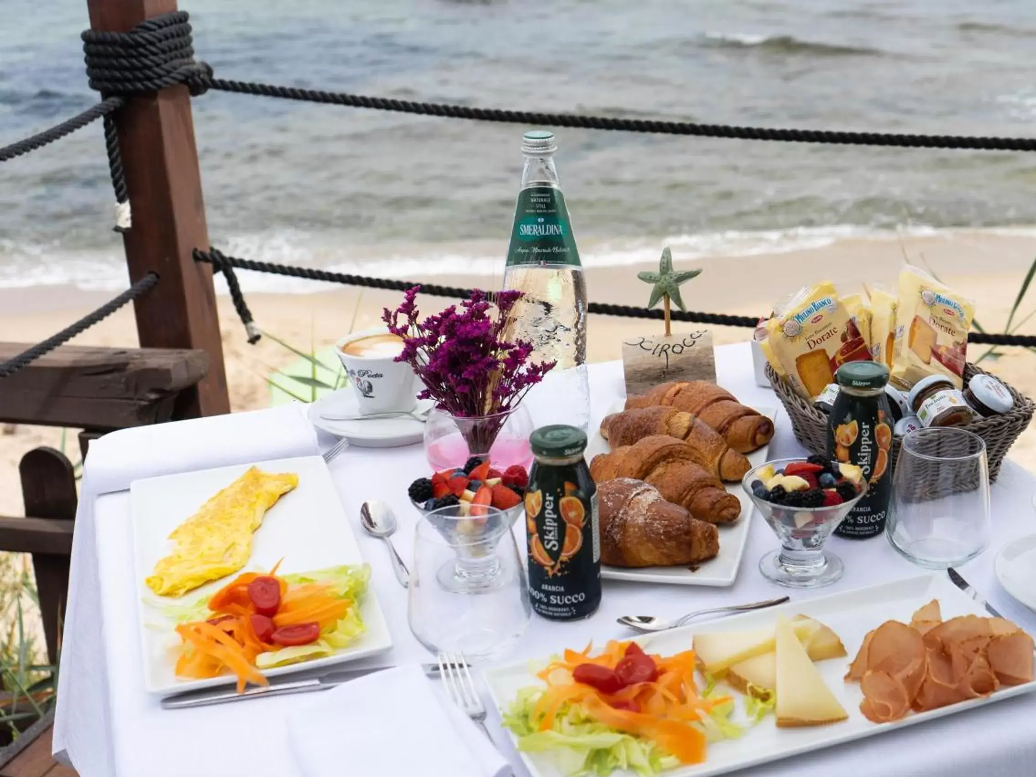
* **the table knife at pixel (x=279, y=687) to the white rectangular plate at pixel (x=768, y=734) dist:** 0.3 m
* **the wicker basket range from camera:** 1.5 m
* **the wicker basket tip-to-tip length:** 0.2 m
